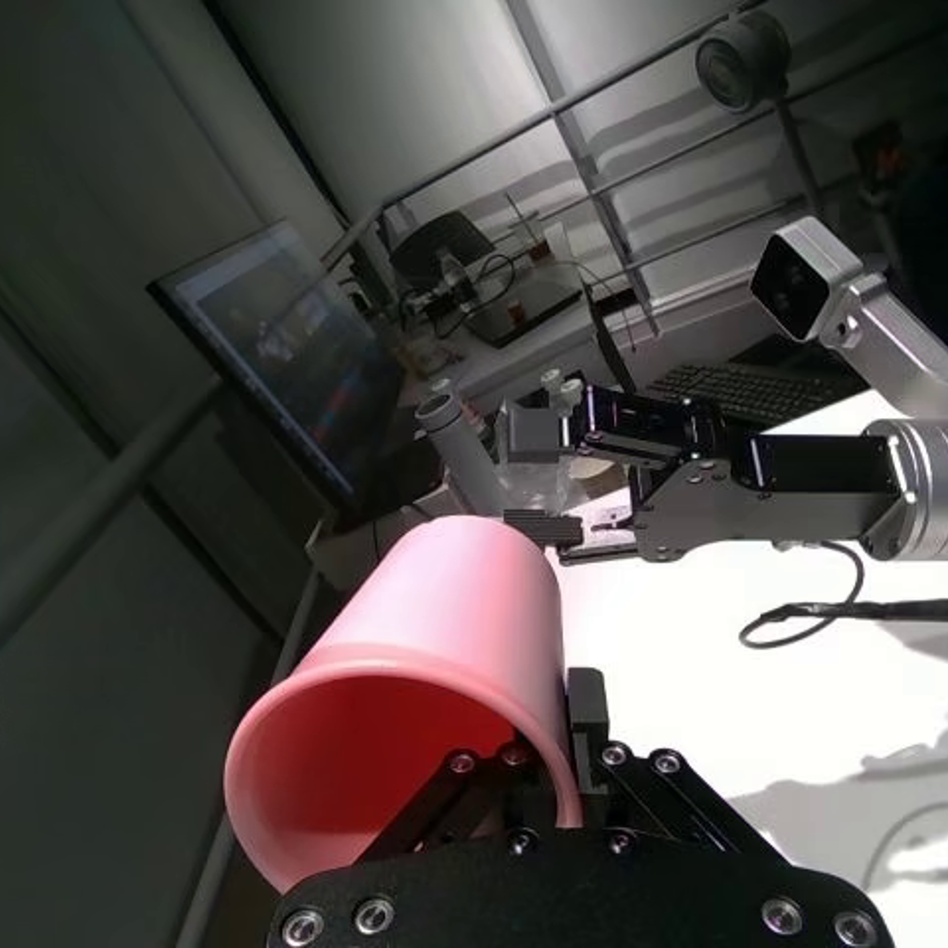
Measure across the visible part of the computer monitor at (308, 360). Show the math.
True size ~ 36.3 cm
Edges: (215, 252), (380, 444)
Apparent size = sqrt((380 - 215)**2 + (444 - 252)**2) = 253 px
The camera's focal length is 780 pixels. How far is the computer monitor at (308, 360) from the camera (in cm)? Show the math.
Distance = focal length * true size / apparent size = 780 * 36.3 / 253 = 111.9 cm
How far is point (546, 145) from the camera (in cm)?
304.8
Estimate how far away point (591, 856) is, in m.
0.110
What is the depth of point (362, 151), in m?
3.182
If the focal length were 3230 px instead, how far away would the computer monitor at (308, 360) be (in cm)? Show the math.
Distance = focal length * true size / apparent size = 3230 * 36.3 / 253 = 463.4 cm
